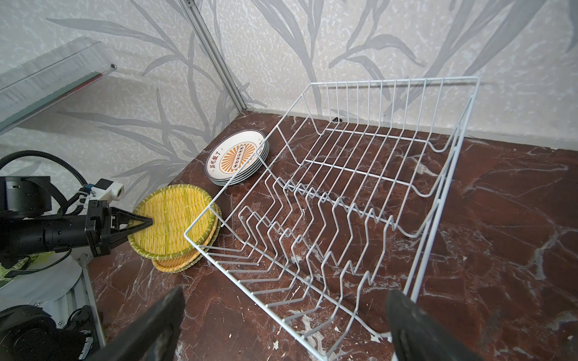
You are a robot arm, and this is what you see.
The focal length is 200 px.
Q1. What lateral offset separates the top yellow plate at column 175, row 219 from the gripper's fingertips?
A1. Left 248 millimetres

Q2. How far does the hand need to go straight ahead to be even with the top yellow plate at column 175, row 219?
A2. 315 millimetres

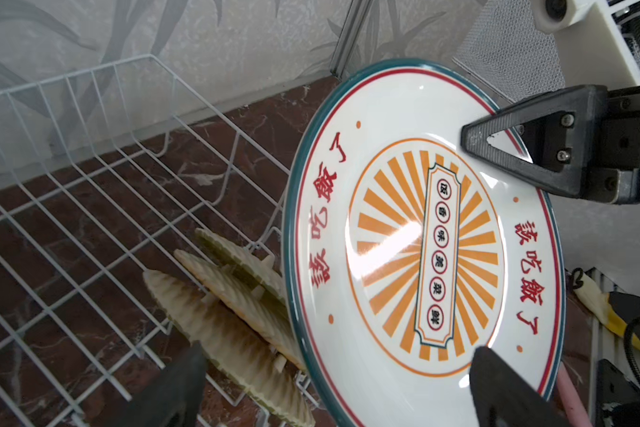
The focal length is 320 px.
Q3. What lateral offset separates the held plate at column 420, row 245 from the gripper's fingertips?
A3. Right 47 millimetres

Q4. How far does the hand need to go straight ahead to be even with the held plate at column 420, row 245?
A4. 84 millimetres

